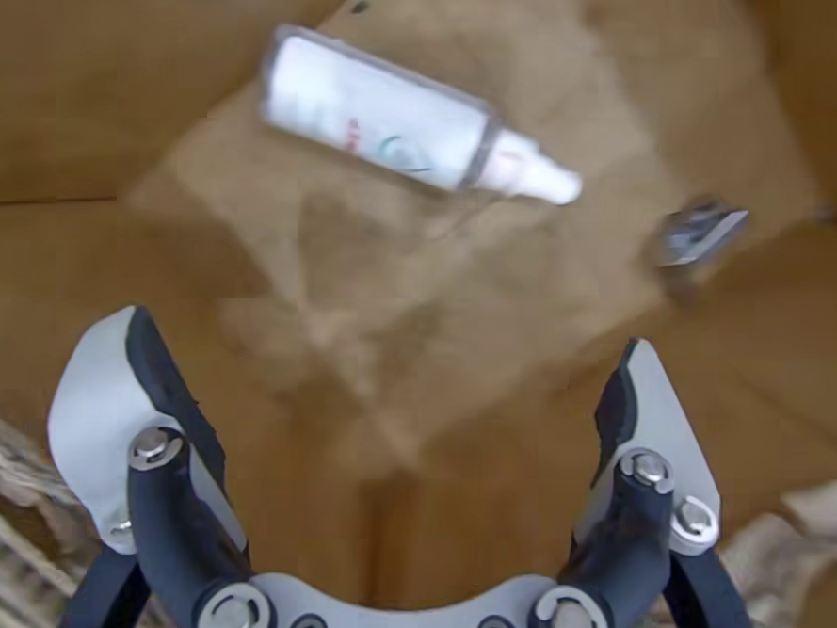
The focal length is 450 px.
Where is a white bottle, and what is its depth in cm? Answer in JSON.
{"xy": [390, 117], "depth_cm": 17.4}
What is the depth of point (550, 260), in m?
0.228
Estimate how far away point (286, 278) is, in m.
0.233
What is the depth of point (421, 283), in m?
0.232
